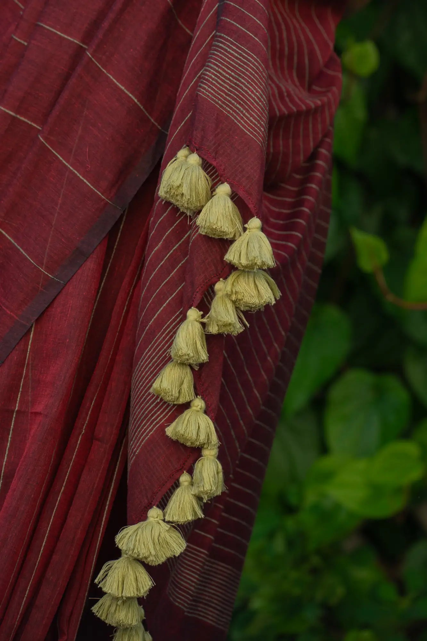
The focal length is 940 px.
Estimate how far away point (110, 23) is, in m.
0.668
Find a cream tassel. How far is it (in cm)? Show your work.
Location: (151, 539)
Opposite edges: (115, 538), (184, 541)
Size in the image = sqrt((184 - 115)^2 + (541 - 538)^2) = 69 px
True size: about 4.5 cm
Depth = focal length * true size / size in the image = 940 * 4.5 / 69 = 61.3 cm
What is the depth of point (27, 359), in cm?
66.2
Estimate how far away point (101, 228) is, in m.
0.664
